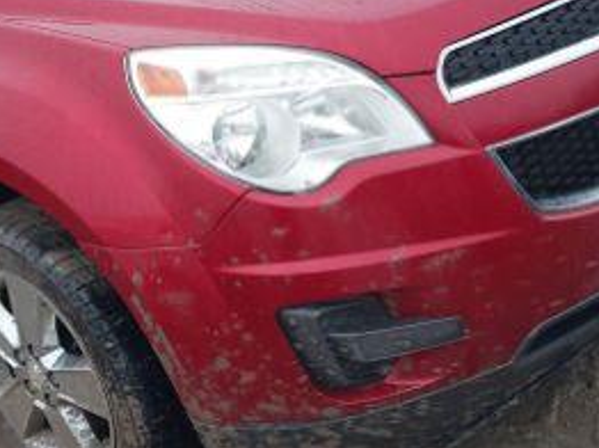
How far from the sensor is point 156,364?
235 cm

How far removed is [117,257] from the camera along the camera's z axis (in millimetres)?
2172

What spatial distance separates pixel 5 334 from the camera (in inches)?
102

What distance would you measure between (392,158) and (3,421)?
1289mm

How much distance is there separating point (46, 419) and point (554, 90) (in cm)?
127

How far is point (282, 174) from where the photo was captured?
6.81 ft

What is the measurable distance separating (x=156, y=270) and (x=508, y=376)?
2.13ft

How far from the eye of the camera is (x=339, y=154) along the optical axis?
209cm

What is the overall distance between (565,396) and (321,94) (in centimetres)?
113

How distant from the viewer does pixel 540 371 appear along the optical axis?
7.53ft

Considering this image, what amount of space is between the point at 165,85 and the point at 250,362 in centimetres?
51

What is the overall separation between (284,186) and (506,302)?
440mm

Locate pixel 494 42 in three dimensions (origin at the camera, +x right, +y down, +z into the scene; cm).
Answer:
(34, -32, 220)

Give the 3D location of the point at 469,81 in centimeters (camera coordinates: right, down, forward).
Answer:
(29, -25, 215)

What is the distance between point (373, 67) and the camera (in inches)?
82.7

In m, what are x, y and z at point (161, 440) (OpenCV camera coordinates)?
(-0.27, 0.42, 2.41)

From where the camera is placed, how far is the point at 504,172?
7.06 ft

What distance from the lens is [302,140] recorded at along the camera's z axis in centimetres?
210
